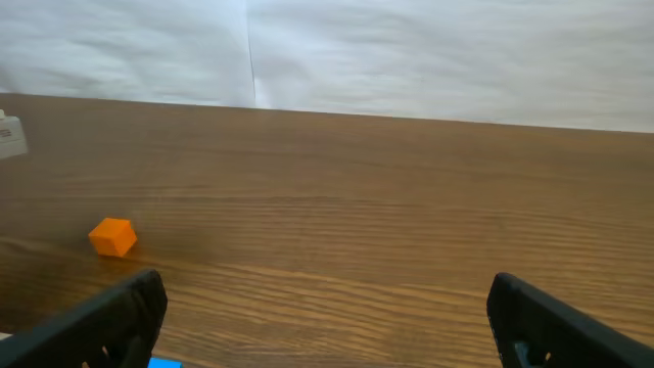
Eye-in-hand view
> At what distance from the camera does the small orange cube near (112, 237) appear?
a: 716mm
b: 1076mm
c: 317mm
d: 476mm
c: 317mm
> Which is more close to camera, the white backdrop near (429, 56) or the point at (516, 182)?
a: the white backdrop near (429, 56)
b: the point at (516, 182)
b: the point at (516, 182)
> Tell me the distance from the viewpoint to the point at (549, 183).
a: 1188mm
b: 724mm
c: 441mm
c: 441mm
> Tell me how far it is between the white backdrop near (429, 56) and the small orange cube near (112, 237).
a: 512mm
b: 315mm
a: 512mm
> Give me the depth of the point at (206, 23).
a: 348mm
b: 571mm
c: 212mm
b: 571mm
